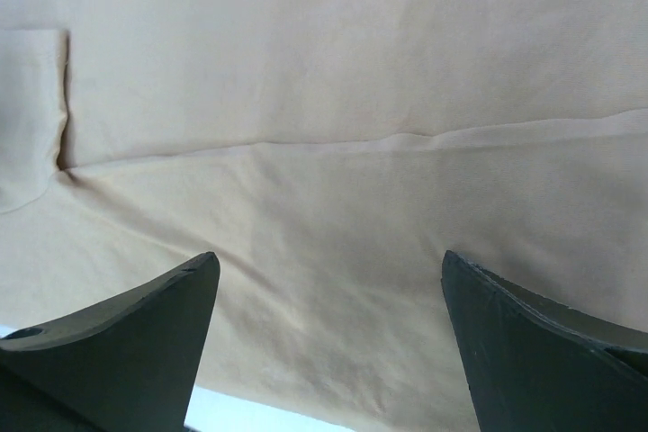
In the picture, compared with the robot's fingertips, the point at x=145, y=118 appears higher.
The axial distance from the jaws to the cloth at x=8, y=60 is 7 inches.
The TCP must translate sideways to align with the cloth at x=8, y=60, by 9 inches to the left.
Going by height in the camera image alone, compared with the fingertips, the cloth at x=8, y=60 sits higher.
